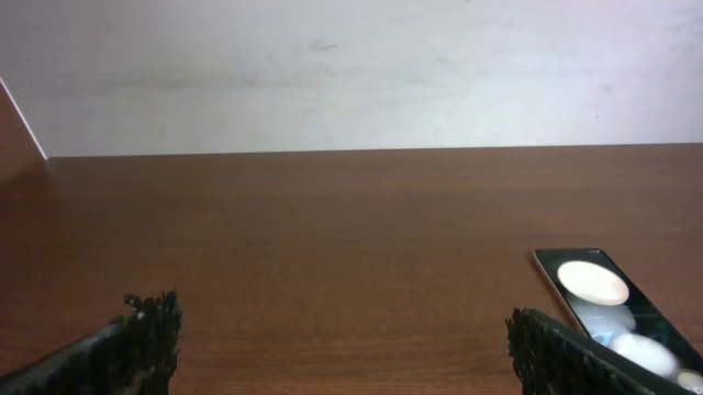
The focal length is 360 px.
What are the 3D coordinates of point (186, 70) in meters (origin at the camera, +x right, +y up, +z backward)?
(-0.264, 0.203, -0.565)

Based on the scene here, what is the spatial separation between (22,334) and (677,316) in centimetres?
55.7

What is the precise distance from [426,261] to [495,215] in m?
0.128

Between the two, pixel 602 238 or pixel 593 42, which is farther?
pixel 593 42

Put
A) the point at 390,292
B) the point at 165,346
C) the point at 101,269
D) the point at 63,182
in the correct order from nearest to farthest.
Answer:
the point at 165,346
the point at 390,292
the point at 101,269
the point at 63,182

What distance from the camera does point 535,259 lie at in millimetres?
364

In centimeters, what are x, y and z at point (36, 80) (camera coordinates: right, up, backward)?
(-51.5, 19.2, -57.7)

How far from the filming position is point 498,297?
32.2cm

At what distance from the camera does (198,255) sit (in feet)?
1.277

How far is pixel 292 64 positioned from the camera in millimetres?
557

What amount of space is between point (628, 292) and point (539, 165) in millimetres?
275

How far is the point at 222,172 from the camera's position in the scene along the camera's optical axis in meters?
0.565

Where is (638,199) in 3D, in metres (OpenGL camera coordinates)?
(0.372, -0.001, -0.457)

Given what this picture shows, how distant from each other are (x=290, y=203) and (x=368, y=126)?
0.212 metres

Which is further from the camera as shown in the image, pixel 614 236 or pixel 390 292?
pixel 614 236

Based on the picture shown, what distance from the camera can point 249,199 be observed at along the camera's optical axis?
0.490 metres

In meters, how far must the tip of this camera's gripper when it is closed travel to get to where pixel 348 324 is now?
0.219

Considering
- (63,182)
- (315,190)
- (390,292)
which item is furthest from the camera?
(63,182)

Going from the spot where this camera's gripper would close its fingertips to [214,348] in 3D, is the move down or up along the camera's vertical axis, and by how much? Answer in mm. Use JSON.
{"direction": "down", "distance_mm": 87}

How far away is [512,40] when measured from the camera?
1.748ft

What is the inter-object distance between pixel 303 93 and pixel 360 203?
226 millimetres

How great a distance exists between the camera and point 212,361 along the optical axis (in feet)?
0.902

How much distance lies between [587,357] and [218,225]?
424 mm

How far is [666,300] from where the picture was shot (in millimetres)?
313

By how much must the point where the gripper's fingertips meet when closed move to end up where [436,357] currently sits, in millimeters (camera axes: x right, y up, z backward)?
(66, -88, -177)

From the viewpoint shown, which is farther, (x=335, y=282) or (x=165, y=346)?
(x=335, y=282)

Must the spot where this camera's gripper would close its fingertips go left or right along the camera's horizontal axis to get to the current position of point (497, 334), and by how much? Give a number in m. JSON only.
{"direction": "right", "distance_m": 0.119}
